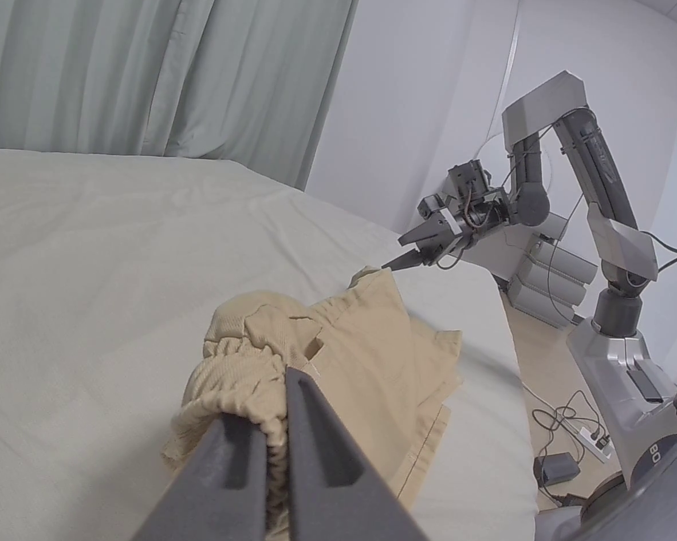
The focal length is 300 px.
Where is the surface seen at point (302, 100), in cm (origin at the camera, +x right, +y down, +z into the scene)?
(-20.6, -112.0, 175.8)

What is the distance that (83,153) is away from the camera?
0.78 m

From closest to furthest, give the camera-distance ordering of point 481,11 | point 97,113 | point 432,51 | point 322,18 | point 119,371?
point 119,371, point 97,113, point 322,18, point 432,51, point 481,11

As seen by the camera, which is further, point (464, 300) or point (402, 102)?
point (402, 102)

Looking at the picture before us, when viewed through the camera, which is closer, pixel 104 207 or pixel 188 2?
pixel 104 207

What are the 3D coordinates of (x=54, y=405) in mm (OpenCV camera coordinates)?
(-228, 130, 172)

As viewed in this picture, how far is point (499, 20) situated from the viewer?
191.4cm

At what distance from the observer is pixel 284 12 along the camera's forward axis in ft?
4.07

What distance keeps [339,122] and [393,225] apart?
0.86m

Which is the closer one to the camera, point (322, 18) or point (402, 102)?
point (322, 18)

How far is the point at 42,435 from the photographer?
148 millimetres

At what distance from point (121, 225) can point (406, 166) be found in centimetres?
194.9

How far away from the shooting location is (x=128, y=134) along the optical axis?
37.48 inches

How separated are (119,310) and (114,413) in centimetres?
14.4

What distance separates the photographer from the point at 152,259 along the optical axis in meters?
0.42

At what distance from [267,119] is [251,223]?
3.874 ft

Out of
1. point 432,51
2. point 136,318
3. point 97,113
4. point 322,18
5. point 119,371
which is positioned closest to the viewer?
point 119,371

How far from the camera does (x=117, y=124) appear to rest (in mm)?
883

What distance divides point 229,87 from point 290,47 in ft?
1.72

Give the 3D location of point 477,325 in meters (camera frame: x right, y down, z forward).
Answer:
(0.318, 0.130, 0.674)

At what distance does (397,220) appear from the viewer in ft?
7.30

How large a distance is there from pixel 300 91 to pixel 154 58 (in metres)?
1.04

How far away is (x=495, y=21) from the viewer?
1.93 meters
